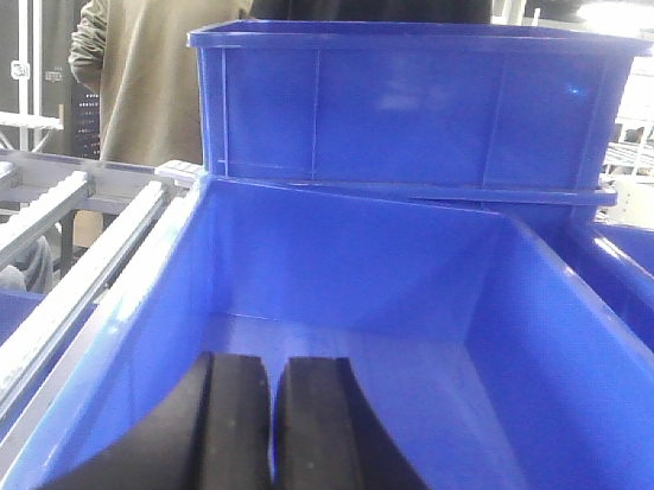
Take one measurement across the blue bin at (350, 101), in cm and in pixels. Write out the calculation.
Actual span ≈ 43.2 cm
Endpoints: (202, 96), (616, 112)
Span in the image = √((616 − 202)² + (112 − 96)²) = 414 px
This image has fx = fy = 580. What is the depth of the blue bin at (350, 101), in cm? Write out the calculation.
Depth = focal length × actual span ÷ span in the image = 580 × 43.2 ÷ 414 = 60.5 cm
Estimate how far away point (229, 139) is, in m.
0.66
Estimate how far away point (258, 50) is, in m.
0.62
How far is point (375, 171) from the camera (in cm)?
66.0
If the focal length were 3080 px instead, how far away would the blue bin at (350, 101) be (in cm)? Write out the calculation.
Depth = focal length × actual span ÷ span in the image = 3080 × 43.2 ÷ 414 = 321.4 cm
